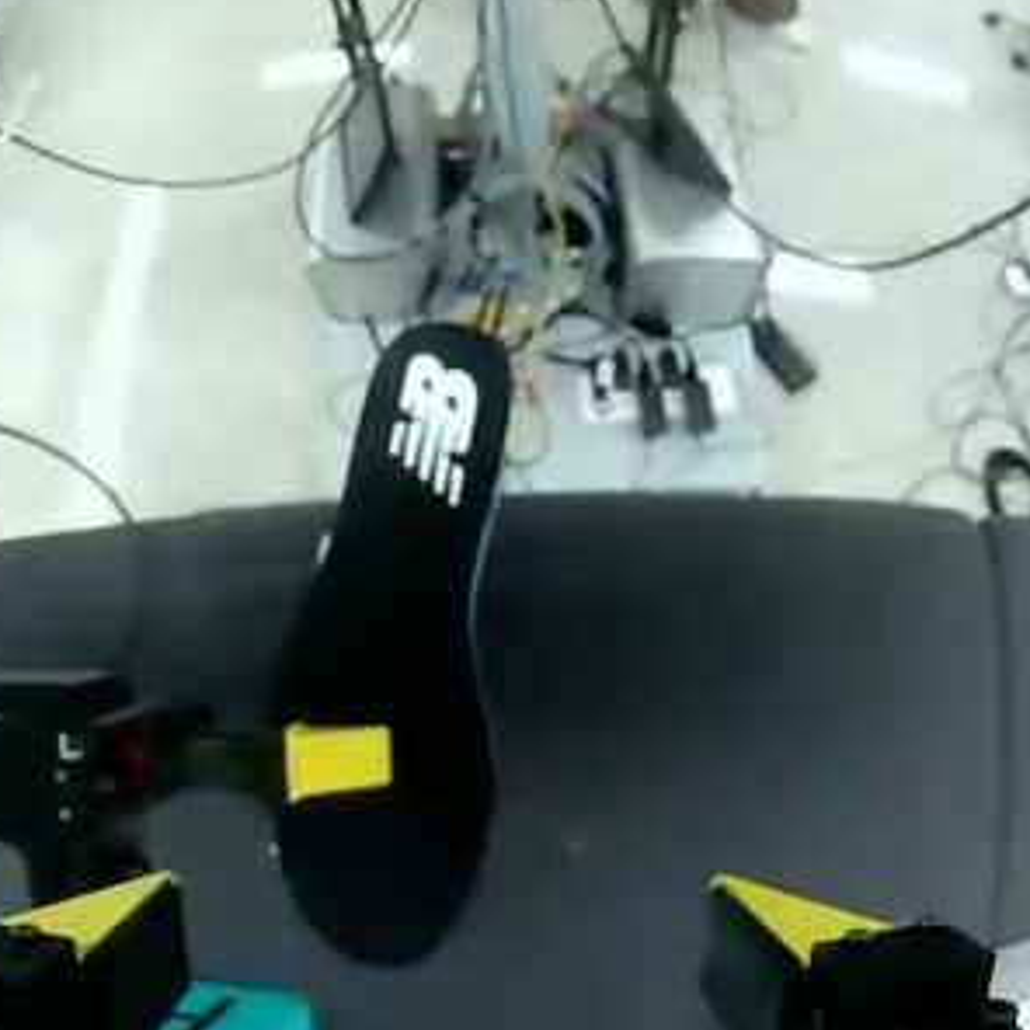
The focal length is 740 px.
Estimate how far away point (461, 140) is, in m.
1.172
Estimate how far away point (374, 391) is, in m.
0.286
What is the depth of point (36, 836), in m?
0.226
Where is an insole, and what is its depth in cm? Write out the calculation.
Position in the image: (398, 631)
Edge pixels: (286, 640), (474, 647)
Apparent size = √((474 - 286)² + (647 - 640)²) = 188 px
Physical size ≈ 7.2 cm
Depth = focal length · physical size / apparent size = 740 · 7.2 / 188 = 28.3 cm
